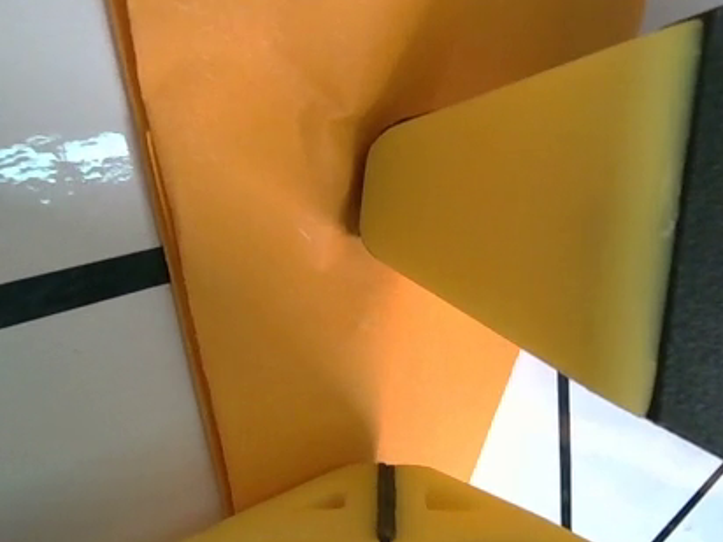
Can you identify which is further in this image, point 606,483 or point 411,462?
point 606,483

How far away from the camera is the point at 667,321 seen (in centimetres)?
6.0

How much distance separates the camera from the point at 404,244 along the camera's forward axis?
79 millimetres

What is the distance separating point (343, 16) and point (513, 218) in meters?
0.03

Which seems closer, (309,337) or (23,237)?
(23,237)

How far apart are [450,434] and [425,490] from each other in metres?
0.03

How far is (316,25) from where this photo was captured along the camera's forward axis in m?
0.08

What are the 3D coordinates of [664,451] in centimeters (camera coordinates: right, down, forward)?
(7.4, 4.4, 16.9)

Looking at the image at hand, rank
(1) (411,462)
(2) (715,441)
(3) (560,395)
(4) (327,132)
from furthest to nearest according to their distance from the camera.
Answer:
(3) (560,395) → (1) (411,462) → (4) (327,132) → (2) (715,441)

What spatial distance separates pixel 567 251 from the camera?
0.208ft

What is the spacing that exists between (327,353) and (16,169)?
0.04m

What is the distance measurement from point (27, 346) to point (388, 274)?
0.04 meters

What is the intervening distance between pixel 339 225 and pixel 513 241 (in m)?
0.03

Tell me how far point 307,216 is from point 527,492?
0.07m

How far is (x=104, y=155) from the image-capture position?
67 mm

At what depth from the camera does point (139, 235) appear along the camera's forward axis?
7.1cm

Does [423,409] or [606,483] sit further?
[606,483]

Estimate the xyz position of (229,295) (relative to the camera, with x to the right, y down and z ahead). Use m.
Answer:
(-0.015, 0.003, 0.078)

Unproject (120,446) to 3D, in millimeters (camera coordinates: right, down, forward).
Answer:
(-25, 18, 72)

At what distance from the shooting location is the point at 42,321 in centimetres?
6.5

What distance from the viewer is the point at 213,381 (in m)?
0.08

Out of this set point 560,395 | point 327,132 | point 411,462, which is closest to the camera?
point 327,132

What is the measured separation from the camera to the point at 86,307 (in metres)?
0.07
